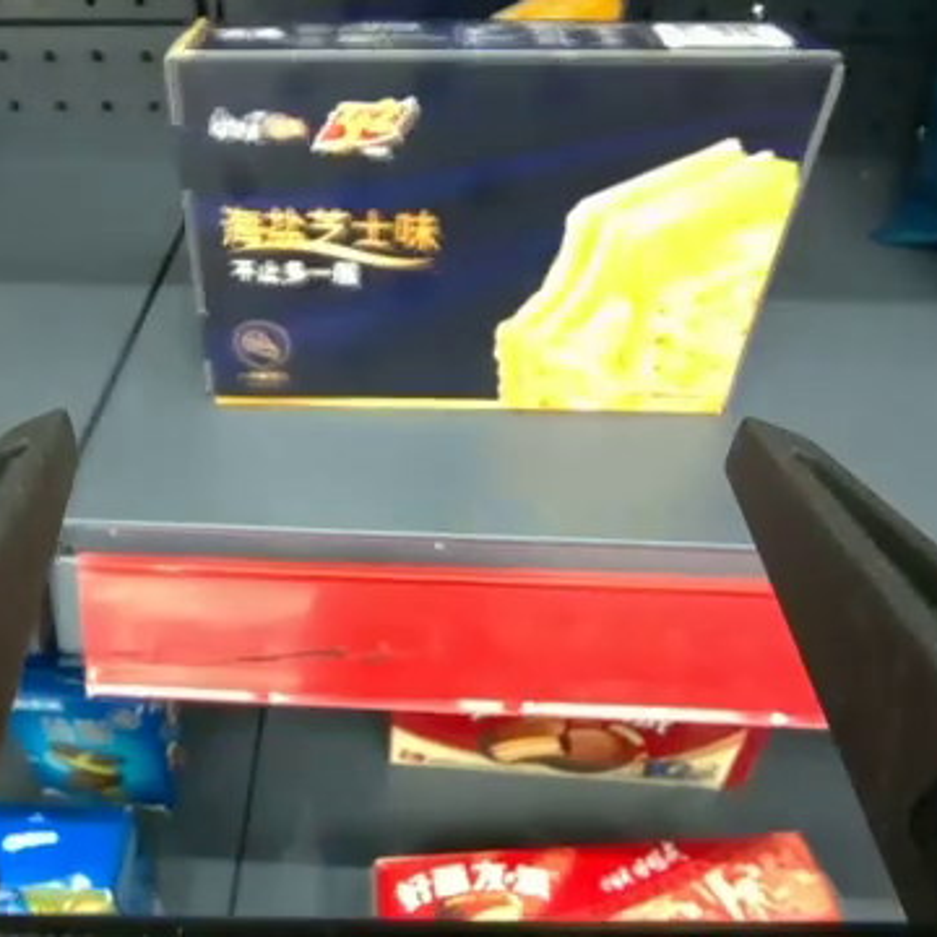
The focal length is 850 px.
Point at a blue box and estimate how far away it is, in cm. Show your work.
Position in the image: (493, 193)
Opposite edges: (187, 213), (790, 219)
Size in pixels = √((790 - 187)² + (219 - 213)²) = 603 px
Real size ≈ 15.7 cm
Distance = focal length × real size / size in pixels = 850 × 15.7 / 603 = 22.1 cm
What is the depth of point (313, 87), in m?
0.205
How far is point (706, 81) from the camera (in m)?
0.198
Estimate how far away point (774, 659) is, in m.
0.214
